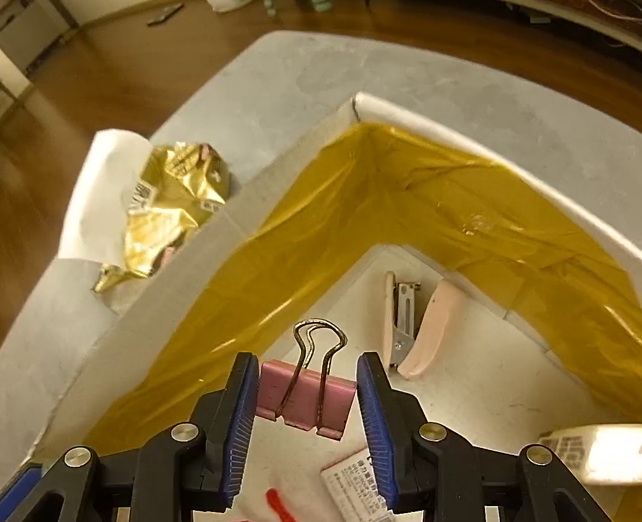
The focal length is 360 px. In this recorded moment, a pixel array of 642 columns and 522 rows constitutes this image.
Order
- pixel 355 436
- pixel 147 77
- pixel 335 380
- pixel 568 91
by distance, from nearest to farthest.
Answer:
pixel 335 380
pixel 355 436
pixel 568 91
pixel 147 77

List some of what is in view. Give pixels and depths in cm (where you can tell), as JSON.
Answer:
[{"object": "small white carton", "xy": [613, 454]}, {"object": "labelled white packet", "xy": [370, 506], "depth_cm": 15.3}, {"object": "pink stapler", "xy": [411, 326], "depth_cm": 18.7}, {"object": "pink binder clip", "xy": [304, 399], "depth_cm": 11.4}]

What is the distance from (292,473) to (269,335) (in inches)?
3.28

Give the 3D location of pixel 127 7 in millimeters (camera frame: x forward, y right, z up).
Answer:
(2514, -1829, 2484)

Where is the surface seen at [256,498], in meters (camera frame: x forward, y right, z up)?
(0.180, -0.037, -0.141)

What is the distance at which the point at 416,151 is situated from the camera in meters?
0.134

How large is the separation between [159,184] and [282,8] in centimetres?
171.9

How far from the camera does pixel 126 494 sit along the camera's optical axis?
59 mm

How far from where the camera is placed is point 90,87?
1838mm

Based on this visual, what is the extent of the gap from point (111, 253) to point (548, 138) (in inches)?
13.20

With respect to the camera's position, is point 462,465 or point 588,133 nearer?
point 462,465

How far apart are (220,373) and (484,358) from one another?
0.482 ft

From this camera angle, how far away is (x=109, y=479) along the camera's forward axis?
0.195ft

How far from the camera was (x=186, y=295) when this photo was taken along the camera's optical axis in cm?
13.6

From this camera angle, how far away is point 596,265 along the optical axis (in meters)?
0.097

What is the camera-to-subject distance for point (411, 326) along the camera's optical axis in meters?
0.187

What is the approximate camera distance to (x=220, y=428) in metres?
0.078

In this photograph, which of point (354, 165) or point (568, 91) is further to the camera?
point (568, 91)
